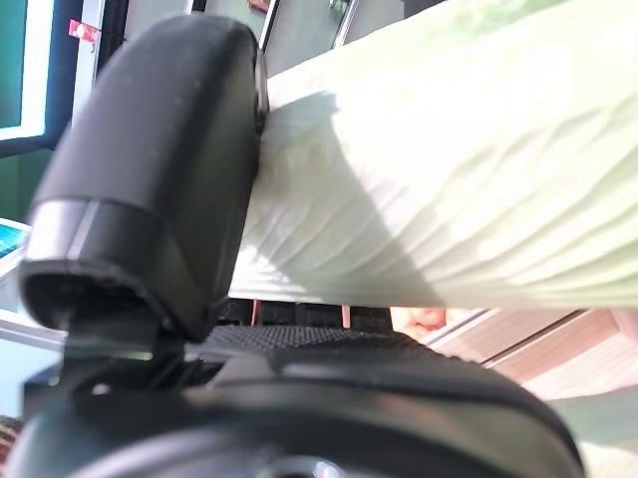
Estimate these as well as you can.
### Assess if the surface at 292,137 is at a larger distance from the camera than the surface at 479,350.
no

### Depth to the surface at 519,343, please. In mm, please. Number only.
368

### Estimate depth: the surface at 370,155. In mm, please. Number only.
82

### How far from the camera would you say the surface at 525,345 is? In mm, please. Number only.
369

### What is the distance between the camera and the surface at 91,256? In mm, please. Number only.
45

